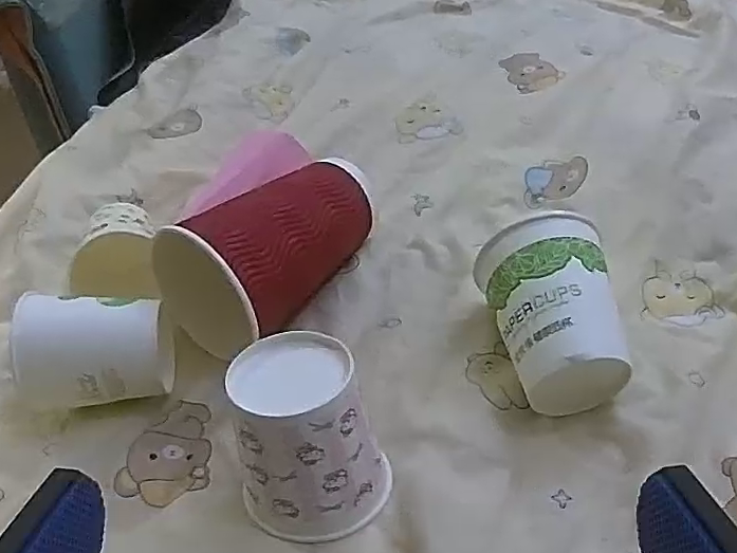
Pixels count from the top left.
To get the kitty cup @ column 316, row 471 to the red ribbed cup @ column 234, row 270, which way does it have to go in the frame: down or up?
up
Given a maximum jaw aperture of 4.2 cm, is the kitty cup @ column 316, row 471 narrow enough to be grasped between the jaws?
no
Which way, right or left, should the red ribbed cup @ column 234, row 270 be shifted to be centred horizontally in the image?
right
